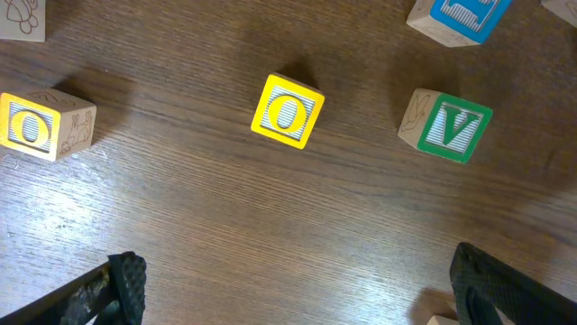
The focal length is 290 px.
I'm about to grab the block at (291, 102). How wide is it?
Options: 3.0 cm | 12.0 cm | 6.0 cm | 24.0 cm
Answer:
3.0 cm
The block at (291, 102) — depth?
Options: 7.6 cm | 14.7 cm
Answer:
14.7 cm
